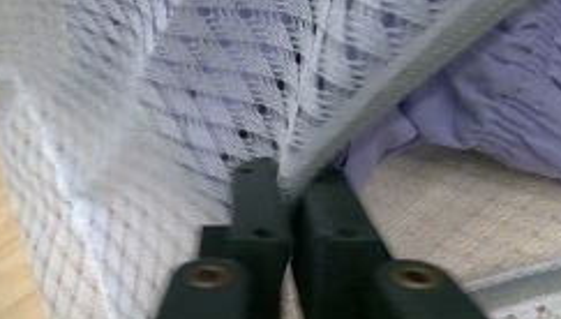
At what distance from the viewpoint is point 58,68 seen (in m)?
0.162

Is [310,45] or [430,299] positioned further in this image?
[310,45]

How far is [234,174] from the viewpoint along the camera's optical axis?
4.18 inches

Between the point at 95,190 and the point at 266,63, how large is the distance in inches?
2.46

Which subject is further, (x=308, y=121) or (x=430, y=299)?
(x=308, y=121)

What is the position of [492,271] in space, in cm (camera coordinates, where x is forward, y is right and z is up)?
(13.4, 5.6, -3.0)

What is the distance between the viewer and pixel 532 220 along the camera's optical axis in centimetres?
13.9

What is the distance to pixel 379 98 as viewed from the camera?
0.334 ft

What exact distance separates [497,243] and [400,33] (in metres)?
0.071

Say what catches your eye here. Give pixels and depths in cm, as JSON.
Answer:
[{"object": "purple garment", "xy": [545, 98], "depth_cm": 12.9}]

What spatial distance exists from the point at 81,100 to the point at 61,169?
0.080ft

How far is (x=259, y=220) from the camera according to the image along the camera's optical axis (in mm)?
88

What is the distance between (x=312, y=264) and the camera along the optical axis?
0.082 meters

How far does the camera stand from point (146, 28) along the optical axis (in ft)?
0.469

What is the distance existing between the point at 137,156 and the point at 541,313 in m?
0.110

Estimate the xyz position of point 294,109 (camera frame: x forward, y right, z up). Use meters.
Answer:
(0.113, 0.003, 0.011)

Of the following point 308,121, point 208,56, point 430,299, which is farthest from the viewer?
point 208,56

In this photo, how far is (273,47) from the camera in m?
0.119
